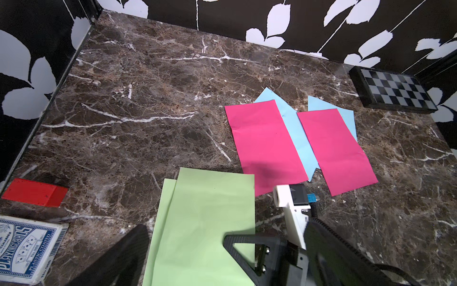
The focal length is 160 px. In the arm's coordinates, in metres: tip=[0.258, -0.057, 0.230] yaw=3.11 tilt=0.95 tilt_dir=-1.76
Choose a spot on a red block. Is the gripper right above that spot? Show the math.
Red block: at (35, 193)
Spot straight below the gripper: (200, 226)
Error right in the image ≈ -0.243 m
Error up in the image ≈ 0.042 m
Image right, in the arm's axes = (cos(yaw), sin(yaw)) = (cos(3.11), sin(3.11)) = (-1.000, 0.032)
Image up, in the arm's axes = (-sin(yaw), cos(yaw)) = (-0.032, -1.000)
Move = error right · image right + error up · image up = -0.243 · (-1.000, 0.032) + 0.042 · (-0.032, -1.000) = (0.242, -0.050) m
Goal = tip + move = (0.258, -0.057) + (0.242, -0.050) = (0.500, -0.107) m
Distance to move = √(0.242² + (-0.050)²) = 0.247 m
Lined up (within 0.02 m)? 0.247 ≥ 0.02, so no
